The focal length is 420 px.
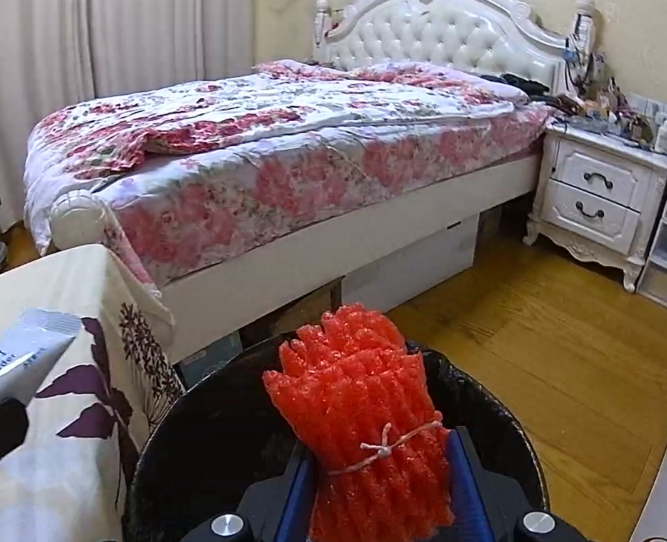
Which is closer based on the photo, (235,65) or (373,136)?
(373,136)

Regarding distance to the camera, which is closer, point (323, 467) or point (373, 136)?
point (323, 467)

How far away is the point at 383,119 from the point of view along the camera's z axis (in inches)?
38.72

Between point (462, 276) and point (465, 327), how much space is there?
30.3cm

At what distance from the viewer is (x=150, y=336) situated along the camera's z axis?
0.419m

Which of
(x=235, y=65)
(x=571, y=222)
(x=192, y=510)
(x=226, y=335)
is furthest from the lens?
(x=235, y=65)

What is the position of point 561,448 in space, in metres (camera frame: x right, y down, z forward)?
(0.536, 0.407, 0.817)

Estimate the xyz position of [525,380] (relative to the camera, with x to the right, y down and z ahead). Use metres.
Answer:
(0.519, 0.287, 1.023)

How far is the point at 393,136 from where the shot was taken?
96.3 centimetres

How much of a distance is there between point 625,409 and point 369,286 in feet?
2.671

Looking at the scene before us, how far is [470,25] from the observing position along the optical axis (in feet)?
6.048

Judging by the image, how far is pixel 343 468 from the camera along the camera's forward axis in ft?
0.311

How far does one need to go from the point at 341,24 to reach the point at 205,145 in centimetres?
229.5

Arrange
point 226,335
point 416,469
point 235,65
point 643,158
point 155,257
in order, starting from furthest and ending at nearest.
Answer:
point 235,65 > point 643,158 > point 226,335 > point 155,257 > point 416,469

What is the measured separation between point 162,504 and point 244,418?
101 mm

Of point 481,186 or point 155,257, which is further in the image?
point 481,186

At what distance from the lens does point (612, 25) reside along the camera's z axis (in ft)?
4.499

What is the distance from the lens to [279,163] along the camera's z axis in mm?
789

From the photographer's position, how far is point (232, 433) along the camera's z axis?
308 millimetres

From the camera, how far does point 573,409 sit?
3.001 ft

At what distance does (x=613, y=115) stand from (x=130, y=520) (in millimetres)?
1974

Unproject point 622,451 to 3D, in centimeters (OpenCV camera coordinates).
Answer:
(70.7, 42.0, 77.7)

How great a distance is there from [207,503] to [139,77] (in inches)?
117.81
